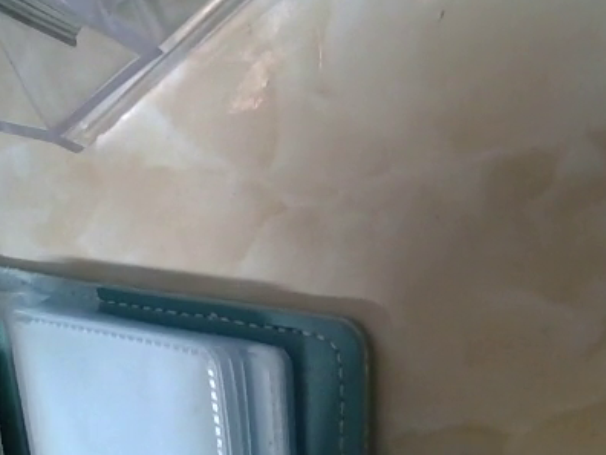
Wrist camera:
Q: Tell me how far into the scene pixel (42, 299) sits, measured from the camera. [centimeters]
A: 13.0 centimetres.
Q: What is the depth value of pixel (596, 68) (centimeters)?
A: 7.0 centimetres.
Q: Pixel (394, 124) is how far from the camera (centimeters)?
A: 8.6 centimetres.
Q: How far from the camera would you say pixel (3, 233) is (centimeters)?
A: 14.2 centimetres.
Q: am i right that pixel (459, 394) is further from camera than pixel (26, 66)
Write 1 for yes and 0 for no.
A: 0
